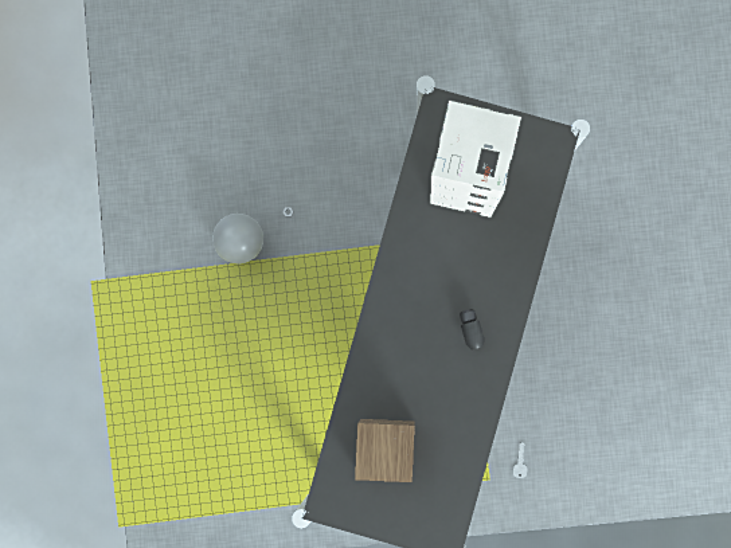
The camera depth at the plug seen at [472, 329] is 118 cm.
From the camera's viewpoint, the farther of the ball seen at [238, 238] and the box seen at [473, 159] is the ball.
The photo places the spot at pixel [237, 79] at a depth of 160 cm.
